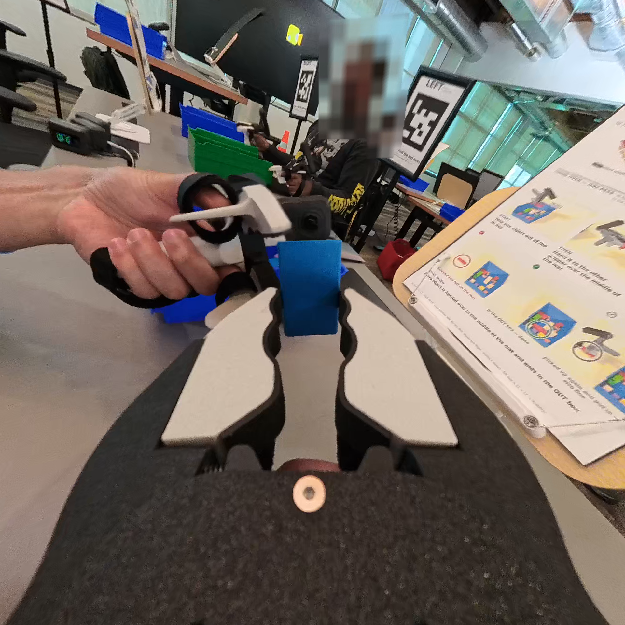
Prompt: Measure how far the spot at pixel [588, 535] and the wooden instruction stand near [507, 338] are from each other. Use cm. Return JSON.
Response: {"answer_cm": 29.9}

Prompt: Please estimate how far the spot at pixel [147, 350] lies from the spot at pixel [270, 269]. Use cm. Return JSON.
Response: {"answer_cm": 21.3}

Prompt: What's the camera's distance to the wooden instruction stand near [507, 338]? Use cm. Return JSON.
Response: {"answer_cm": 31.8}

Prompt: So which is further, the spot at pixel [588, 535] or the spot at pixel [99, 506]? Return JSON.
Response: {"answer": "spot at pixel [588, 535]"}

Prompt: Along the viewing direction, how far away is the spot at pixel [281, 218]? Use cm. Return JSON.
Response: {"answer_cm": 13.8}

